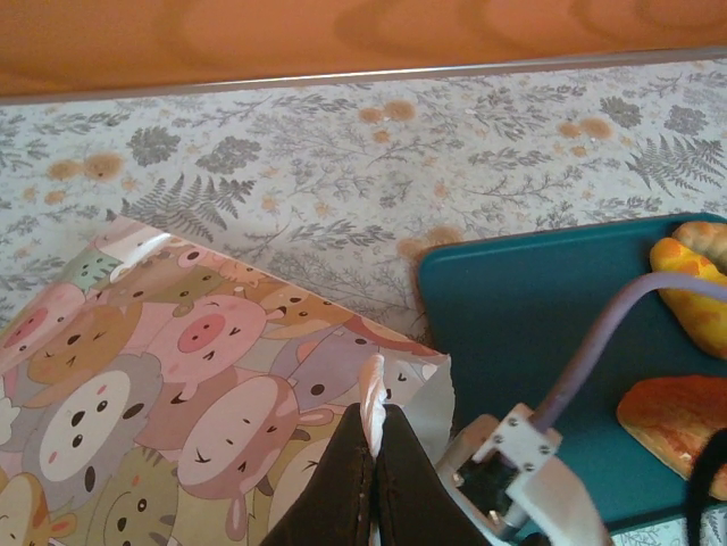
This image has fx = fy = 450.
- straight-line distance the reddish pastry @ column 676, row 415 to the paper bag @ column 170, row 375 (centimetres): 38
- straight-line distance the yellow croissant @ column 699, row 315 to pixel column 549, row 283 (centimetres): 13
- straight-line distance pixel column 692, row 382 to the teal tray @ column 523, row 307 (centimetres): 15
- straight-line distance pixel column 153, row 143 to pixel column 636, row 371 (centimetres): 56
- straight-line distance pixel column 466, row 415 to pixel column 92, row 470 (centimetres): 27
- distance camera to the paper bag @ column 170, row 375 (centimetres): 24
